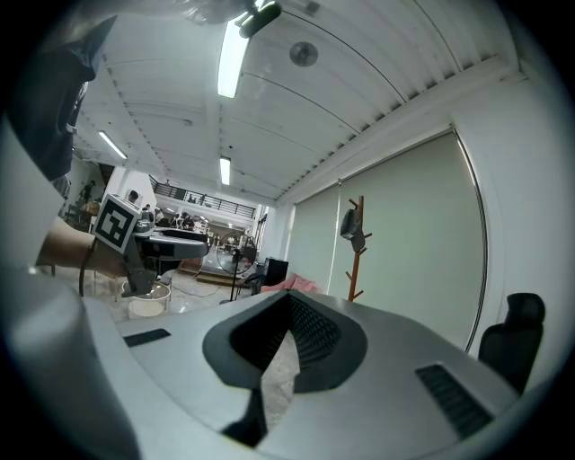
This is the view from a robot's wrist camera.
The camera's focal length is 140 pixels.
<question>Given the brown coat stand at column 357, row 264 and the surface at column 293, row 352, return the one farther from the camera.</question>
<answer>surface at column 293, row 352</answer>
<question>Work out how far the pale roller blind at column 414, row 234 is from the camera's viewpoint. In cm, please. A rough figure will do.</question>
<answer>101</answer>
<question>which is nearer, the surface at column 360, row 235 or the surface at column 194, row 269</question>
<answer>surface at column 360, row 235</answer>
